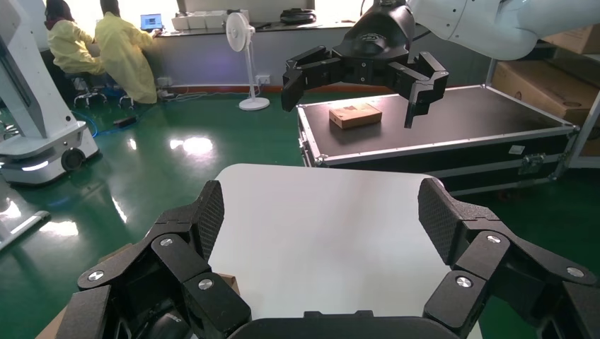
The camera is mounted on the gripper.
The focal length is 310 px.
Input: Give me the depth of pixel (211, 129).
[A] 2.75m
[B] 5.87m
[C] 12.54m
Output: [A] 2.75m
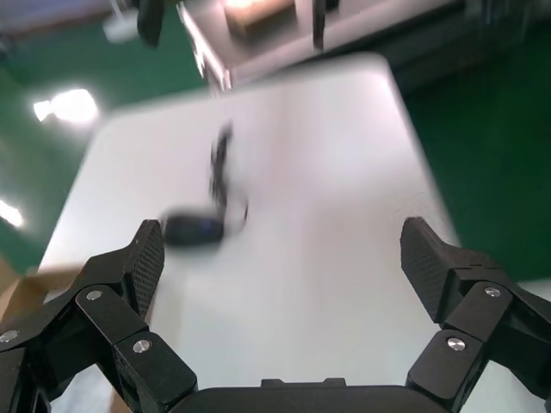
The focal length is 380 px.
Input: Give me the depth of pixel (45, 33).
[A] 4.43m
[B] 2.63m
Output: [B] 2.63m
